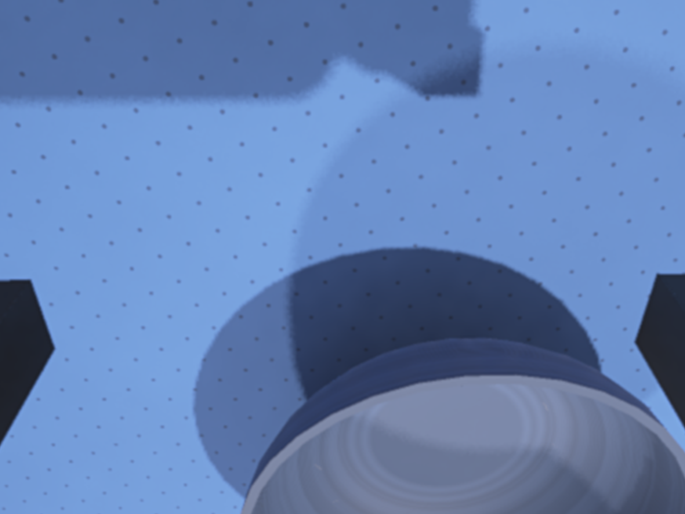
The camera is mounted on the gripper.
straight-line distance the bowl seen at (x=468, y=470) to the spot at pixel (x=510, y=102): 14.8cm.
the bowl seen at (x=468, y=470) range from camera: 24.6cm.
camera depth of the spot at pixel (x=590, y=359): 22.1cm.
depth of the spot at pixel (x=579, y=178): 18.4cm.
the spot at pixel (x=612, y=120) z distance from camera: 17.4cm.
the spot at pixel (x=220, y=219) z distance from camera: 19.0cm.
